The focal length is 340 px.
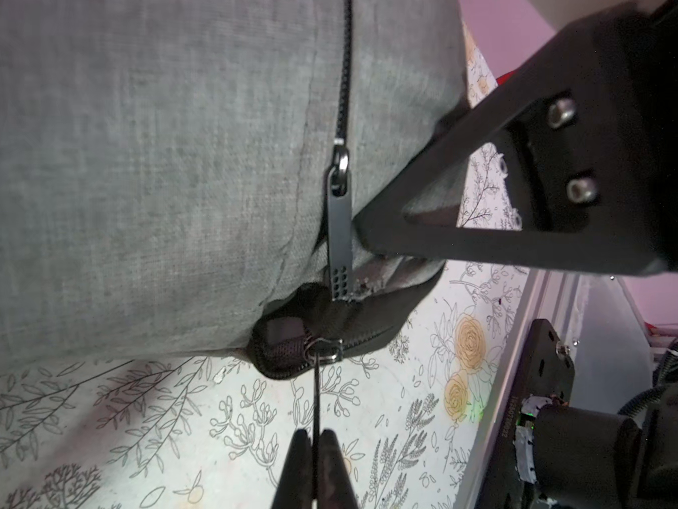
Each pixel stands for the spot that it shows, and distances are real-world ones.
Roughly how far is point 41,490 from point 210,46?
0.138 meters

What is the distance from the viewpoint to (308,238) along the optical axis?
9.5 cm

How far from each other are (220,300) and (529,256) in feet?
0.281

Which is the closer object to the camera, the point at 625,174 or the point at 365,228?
the point at 625,174

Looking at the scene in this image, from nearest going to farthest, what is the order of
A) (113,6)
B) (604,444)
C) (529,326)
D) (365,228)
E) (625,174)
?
(113,6)
(625,174)
(365,228)
(604,444)
(529,326)

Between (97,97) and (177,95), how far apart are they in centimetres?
1.4

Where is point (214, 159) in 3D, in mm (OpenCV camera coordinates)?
(-28, -20, 73)

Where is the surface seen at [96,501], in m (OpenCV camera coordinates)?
(-0.084, 0.080, 0.114)

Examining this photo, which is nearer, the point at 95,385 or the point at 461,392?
the point at 95,385

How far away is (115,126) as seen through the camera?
0.062 m

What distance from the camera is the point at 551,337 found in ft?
0.973

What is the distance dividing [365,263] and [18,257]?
0.086m

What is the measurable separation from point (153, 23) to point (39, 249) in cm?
4.7

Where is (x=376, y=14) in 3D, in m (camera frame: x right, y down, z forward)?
(0.009, -0.055, 0.081)

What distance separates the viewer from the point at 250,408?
149mm

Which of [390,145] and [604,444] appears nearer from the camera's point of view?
[390,145]

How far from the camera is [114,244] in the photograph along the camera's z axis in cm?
7.0

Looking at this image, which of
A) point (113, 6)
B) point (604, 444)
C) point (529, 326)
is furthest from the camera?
point (529, 326)

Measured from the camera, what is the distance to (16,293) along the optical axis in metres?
0.064

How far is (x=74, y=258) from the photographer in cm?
6.7

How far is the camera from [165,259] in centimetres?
7.7

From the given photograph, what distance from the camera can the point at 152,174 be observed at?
0.224 ft

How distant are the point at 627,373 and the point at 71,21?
0.519m
